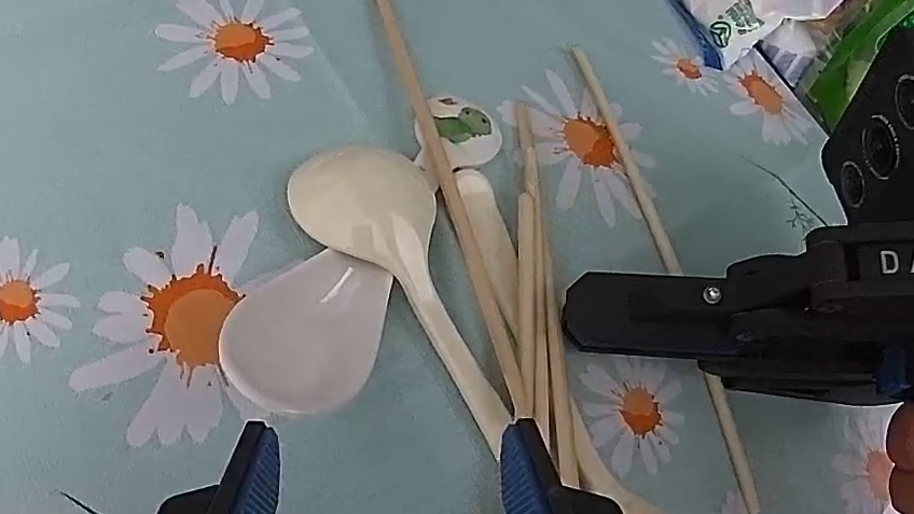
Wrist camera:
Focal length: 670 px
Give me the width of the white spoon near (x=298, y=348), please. Approx. 1.5 inches
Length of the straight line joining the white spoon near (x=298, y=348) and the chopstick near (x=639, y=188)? Approx. 5.8 inches
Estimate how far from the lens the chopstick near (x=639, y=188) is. Approx. 9.4 inches
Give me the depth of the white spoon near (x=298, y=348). Approx. 6.3 inches
